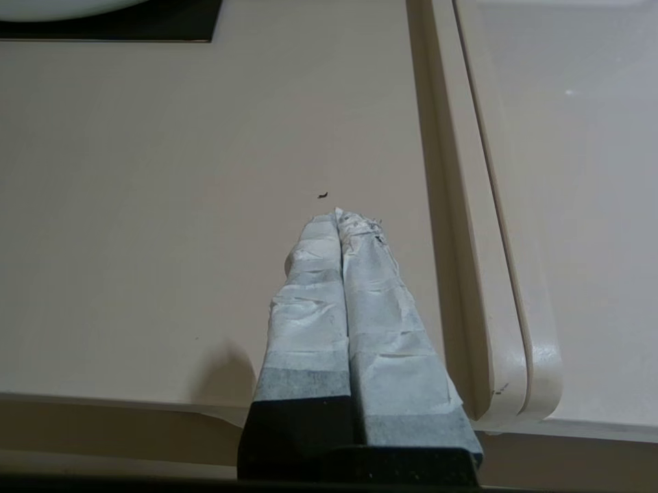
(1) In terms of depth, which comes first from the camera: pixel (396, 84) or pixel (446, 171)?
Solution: Pixel (446, 171)
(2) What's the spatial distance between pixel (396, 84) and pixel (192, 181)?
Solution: 15.6 centimetres
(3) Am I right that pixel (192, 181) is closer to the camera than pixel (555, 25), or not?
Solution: Yes
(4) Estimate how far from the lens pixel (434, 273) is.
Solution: 24.3 centimetres
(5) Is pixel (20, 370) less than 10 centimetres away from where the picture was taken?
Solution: No
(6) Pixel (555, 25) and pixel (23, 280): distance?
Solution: 39.5 centimetres
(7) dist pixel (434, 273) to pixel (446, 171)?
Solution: 6.5 centimetres
